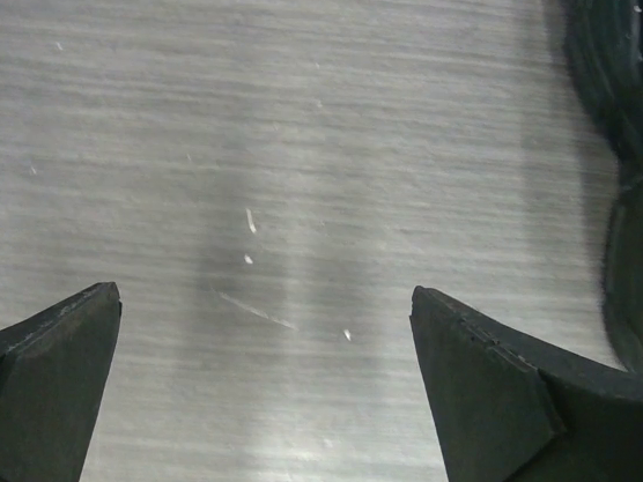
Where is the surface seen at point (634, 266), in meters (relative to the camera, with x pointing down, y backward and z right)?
(0.011, -0.226, 0.133)

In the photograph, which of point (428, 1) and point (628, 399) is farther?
point (428, 1)

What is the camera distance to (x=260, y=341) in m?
0.222

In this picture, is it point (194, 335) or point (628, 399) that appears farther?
point (194, 335)

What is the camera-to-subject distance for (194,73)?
9.02 inches

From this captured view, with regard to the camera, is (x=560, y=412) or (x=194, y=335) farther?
(x=194, y=335)

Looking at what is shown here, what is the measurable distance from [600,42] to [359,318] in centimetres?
15.8

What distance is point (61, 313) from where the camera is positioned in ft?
0.373

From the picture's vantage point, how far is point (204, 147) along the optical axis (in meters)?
0.226

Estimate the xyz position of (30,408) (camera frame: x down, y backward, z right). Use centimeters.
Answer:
(3.2, -9.1, -5.6)

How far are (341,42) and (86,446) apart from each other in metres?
0.202

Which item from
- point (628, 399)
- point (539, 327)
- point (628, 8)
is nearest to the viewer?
point (628, 399)

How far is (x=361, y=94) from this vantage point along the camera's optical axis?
0.239 metres

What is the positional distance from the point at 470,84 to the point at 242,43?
111mm

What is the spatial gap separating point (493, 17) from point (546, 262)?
0.122m

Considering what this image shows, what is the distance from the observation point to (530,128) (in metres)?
0.249

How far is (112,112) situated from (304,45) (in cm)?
9.6

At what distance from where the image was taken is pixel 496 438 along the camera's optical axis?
0.098m

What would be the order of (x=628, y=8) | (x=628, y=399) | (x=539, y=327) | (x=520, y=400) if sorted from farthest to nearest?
(x=539, y=327)
(x=628, y=8)
(x=520, y=400)
(x=628, y=399)

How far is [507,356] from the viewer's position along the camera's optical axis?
0.095 meters

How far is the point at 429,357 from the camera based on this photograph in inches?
5.42

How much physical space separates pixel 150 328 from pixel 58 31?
0.146 metres

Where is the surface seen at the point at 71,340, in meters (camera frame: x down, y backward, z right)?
(0.023, -0.109, -0.057)
